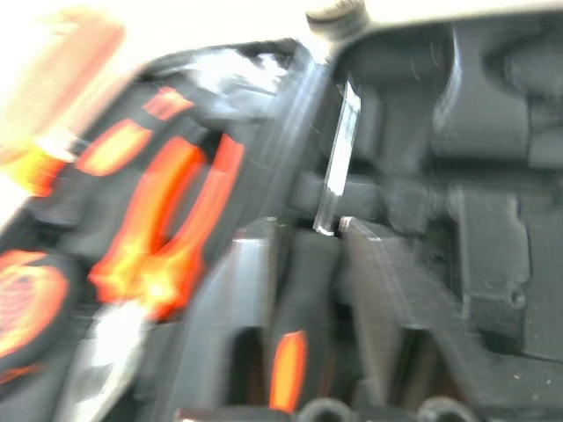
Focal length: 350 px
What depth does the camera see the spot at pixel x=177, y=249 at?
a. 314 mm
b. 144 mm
b
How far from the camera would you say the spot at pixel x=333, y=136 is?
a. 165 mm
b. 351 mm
a
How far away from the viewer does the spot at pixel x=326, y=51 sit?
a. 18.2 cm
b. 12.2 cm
a
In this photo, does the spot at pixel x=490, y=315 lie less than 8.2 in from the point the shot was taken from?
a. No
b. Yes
b
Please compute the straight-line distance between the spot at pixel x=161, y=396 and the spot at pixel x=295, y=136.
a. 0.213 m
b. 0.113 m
b
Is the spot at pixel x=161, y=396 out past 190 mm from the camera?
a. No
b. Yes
a
